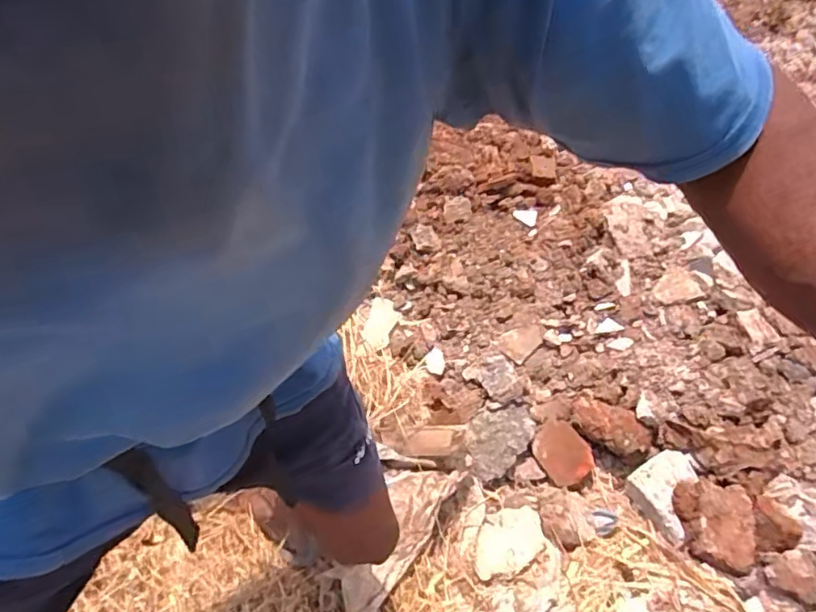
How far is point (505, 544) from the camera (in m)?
1.147
